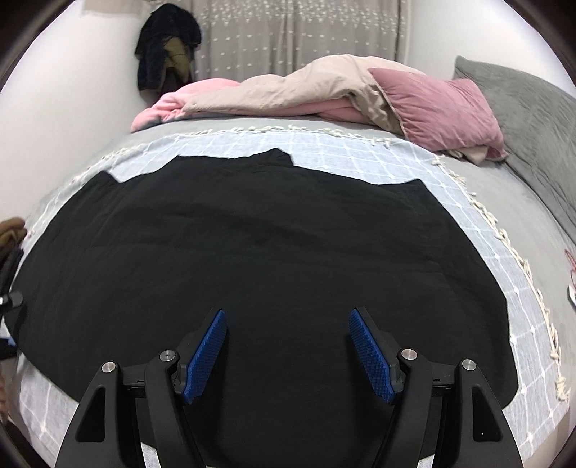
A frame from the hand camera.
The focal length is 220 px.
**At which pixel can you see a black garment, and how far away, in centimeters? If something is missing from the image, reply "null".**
(251, 252), 18.2 centimeters

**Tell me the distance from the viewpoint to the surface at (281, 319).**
Its depth is about 13.7 centimeters.

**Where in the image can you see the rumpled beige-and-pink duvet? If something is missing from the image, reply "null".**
(288, 86)

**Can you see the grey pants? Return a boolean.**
False

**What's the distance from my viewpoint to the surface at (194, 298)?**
14.6 centimeters, roughly.

